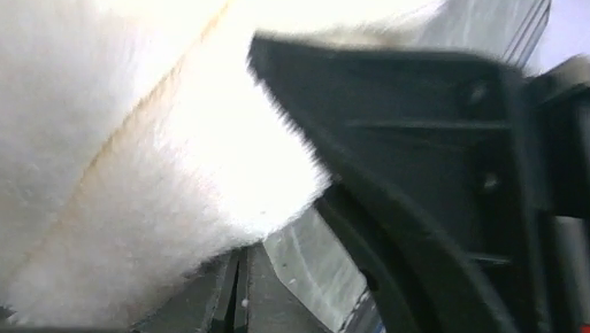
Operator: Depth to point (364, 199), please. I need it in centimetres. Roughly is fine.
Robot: 14cm
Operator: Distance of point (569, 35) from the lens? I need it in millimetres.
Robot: 695mm
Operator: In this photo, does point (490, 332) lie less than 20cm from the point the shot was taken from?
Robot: Yes
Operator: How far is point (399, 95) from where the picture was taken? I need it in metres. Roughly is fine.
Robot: 0.15m
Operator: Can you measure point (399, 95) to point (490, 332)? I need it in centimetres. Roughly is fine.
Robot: 7cm
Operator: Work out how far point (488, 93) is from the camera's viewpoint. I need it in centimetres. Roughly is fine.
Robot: 15cm
